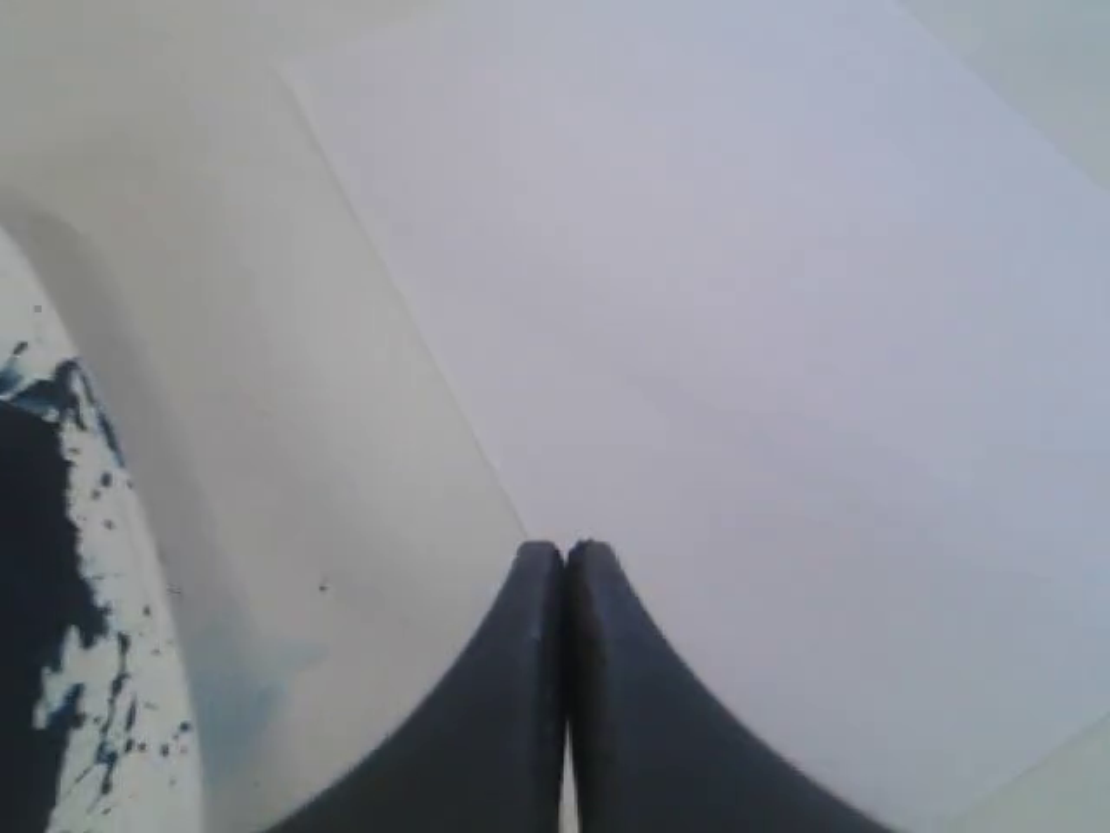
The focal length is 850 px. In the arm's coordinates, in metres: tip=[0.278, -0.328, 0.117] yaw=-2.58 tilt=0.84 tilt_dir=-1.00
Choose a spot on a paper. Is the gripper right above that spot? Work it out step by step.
Paper: at (781, 347)
Where the gripper would land: (559, 697)
Gap right in the picture: about 0.064 m
Gap up in the picture: about 0.097 m
Picture right, in the arm's axes = (cos(yaw), sin(yaw)) = (cos(-2.58), sin(-2.58)) = (-0.846, -0.533)
Picture up, in the arm's axes = (-sin(yaw), cos(yaw)) = (0.533, -0.846)
Move = gap right * picture right + gap up * picture up = 0.064 * (-0.846, -0.533) + 0.097 * (0.533, -0.846) = (-0.002, -0.116) m
Target = tip + move = (0.278, -0.328) + (-0.002, -0.116) = (0.276, -0.444) m
Distance to move = sqrt((-0.002)^2 + (-0.116)^2) = 0.116 m
Lined up (within 0.02 m)? 0.116 >= 0.02, so no
